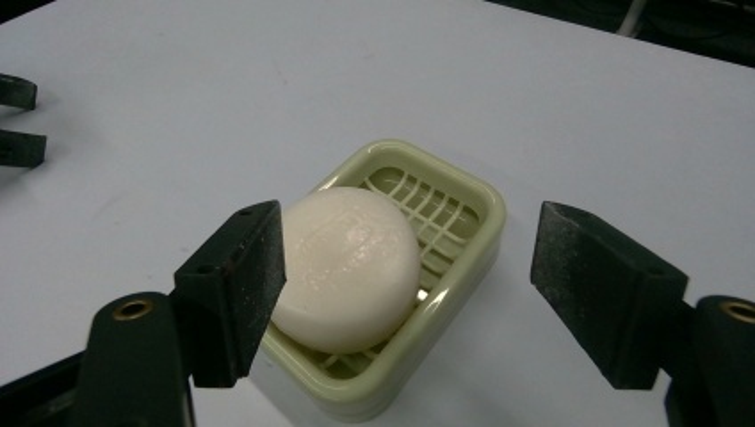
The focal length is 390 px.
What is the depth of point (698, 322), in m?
0.064
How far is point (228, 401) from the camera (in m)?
0.170
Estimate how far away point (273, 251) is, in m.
0.092
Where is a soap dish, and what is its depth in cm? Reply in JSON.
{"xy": [451, 207], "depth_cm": 20.1}
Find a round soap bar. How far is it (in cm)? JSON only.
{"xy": [344, 305], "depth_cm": 13.8}
